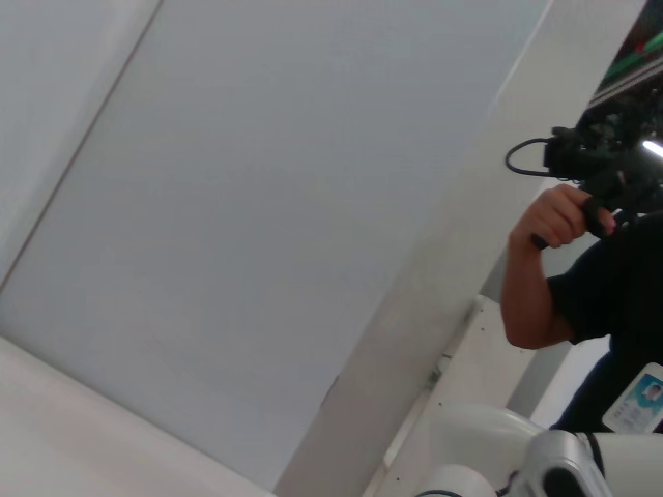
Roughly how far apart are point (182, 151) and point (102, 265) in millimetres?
159

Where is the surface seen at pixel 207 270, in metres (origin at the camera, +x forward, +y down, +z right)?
(0.710, 0.022, -0.132)

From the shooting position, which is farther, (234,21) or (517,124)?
(517,124)

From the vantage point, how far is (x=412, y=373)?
1385mm

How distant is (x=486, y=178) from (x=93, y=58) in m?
0.902

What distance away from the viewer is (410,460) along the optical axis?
1.405 meters

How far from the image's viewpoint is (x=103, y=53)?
668 millimetres

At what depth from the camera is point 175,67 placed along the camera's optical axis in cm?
69.8

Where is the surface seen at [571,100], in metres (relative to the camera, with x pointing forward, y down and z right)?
(1.474, -0.349, 0.570)

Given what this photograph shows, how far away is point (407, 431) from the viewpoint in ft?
4.664

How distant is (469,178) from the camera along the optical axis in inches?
51.48

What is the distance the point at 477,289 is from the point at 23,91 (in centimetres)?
108.7

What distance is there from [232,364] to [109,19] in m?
0.386

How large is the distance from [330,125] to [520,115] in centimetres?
79.1

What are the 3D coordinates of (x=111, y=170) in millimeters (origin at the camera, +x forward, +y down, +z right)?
(709, -91, -238)

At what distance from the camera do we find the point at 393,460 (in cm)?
141.6

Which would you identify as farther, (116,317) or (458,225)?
(458,225)

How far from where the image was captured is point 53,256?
28.32 inches

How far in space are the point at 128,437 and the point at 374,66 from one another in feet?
1.557

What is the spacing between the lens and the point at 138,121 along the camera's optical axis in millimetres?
704

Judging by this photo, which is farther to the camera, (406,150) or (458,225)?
(458,225)
